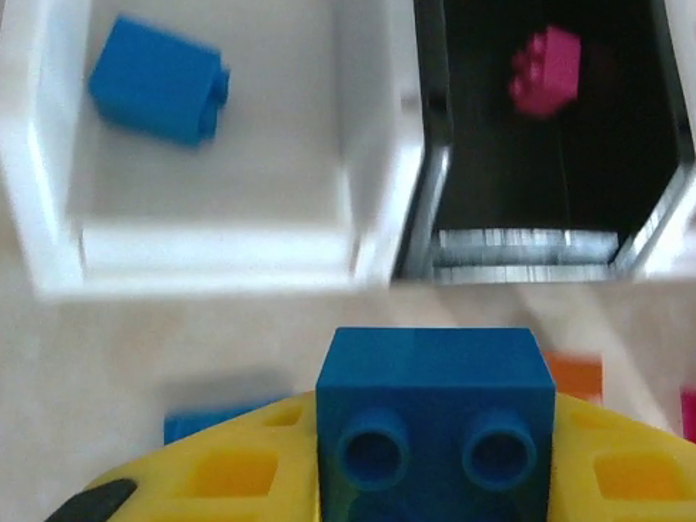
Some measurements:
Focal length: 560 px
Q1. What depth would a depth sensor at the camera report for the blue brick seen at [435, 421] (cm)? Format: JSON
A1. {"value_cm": 7.3}

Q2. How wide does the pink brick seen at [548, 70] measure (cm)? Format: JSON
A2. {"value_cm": 3.6}

